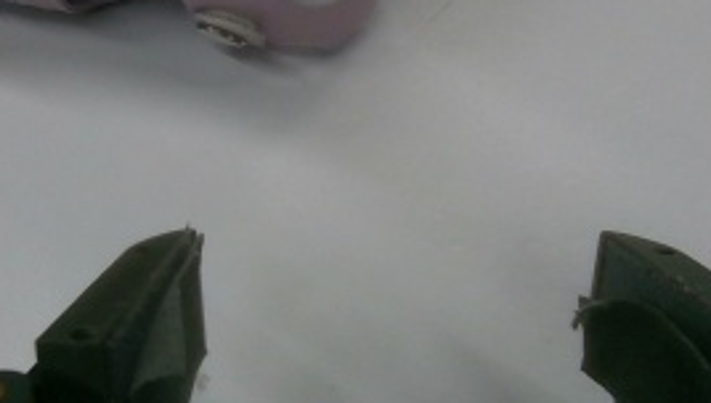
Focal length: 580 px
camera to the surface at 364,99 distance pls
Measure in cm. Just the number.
17.9
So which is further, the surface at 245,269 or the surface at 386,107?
surface at 386,107
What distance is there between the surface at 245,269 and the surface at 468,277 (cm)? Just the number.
5.6
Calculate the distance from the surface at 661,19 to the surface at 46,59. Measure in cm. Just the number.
20.8
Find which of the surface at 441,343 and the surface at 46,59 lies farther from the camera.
surface at 46,59
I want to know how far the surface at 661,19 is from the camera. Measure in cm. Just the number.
20.2
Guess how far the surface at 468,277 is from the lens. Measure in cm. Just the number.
14.3
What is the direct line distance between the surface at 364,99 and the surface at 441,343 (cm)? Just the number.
8.1
